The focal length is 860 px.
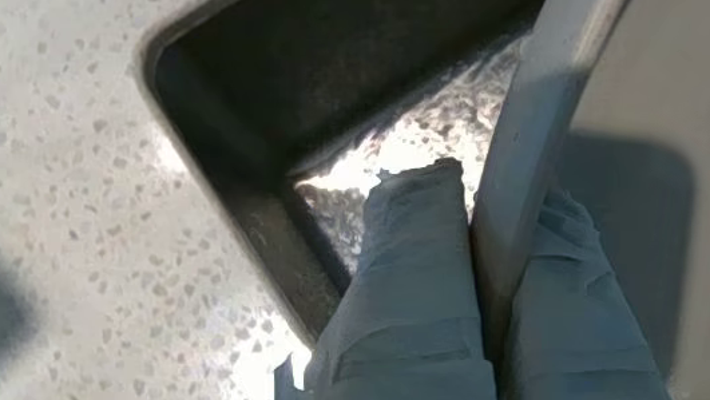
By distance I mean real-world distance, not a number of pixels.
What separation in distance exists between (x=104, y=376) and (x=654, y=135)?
0.201 meters

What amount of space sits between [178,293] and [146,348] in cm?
2.1

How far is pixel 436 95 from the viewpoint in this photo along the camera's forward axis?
52.7 cm

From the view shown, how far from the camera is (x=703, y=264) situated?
0.614ft

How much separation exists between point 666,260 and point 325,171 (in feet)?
1.119

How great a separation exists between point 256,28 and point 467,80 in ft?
0.711

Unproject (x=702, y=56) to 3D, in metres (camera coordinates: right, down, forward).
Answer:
(0.067, -0.027, 0.163)

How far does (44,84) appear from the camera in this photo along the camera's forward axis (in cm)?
30.4

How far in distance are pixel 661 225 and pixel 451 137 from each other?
13.75 inches

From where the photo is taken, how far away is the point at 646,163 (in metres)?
0.167

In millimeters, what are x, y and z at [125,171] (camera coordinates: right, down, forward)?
(-78, -9, 299)

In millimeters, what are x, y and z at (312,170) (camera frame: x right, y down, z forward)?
(-25, -17, 508)

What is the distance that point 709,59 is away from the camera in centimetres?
16.5

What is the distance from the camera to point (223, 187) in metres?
0.318

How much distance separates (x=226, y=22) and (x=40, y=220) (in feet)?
0.315

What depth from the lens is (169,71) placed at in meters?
0.312

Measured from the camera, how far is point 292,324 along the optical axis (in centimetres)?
29.0

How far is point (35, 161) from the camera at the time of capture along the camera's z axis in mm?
300
